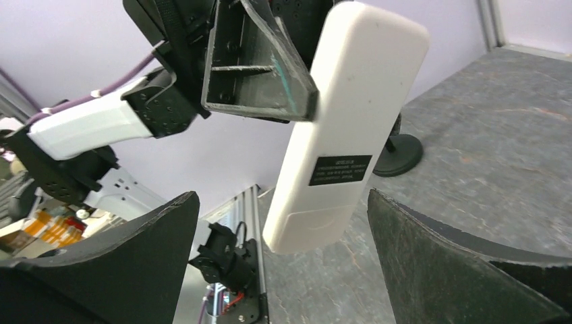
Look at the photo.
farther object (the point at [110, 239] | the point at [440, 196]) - the point at [440, 196]
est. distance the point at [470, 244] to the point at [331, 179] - 0.081m
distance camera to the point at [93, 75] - 0.655m
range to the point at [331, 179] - 0.153m
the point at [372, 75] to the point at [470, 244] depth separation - 0.052m
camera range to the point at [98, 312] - 0.070m
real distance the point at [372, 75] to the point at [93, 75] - 0.725m
